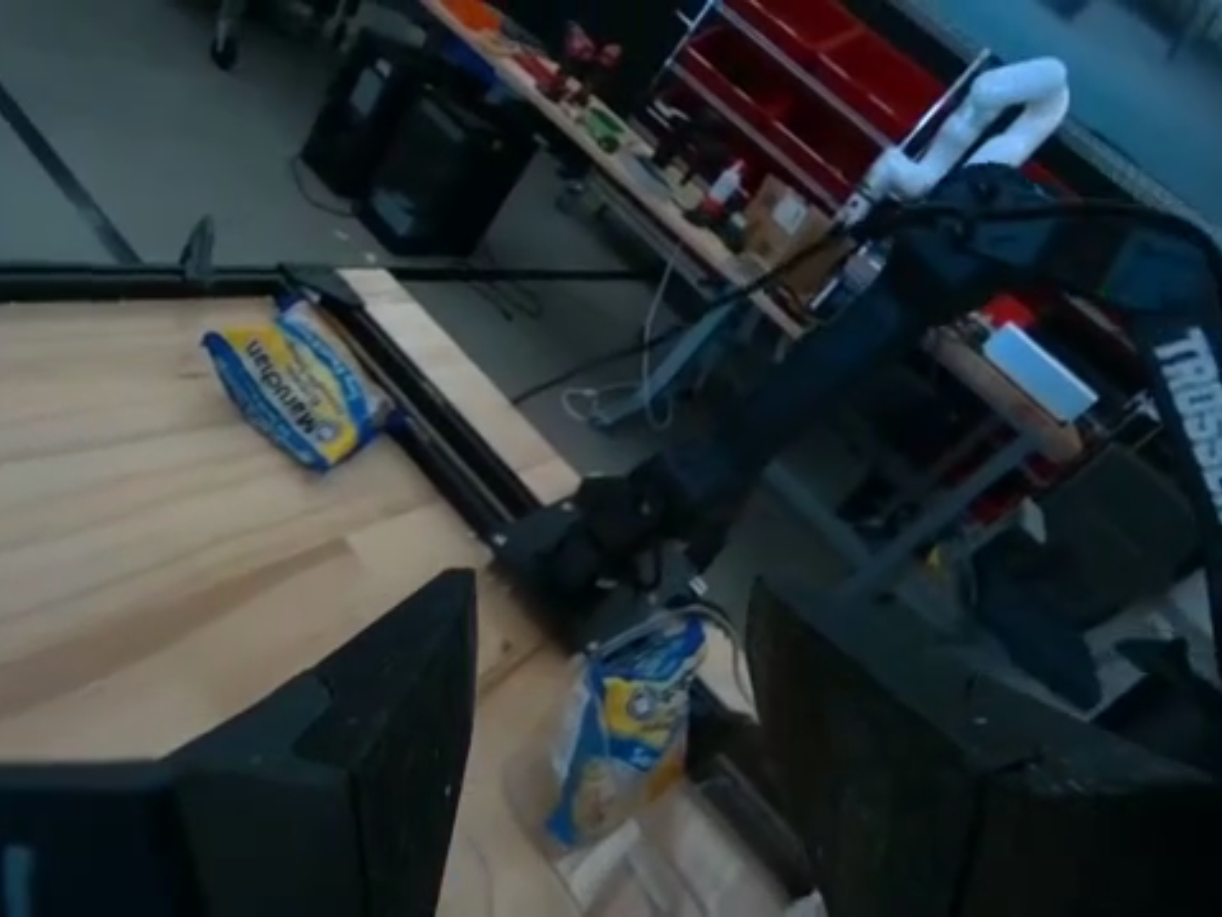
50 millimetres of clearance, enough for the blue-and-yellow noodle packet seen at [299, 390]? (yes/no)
no
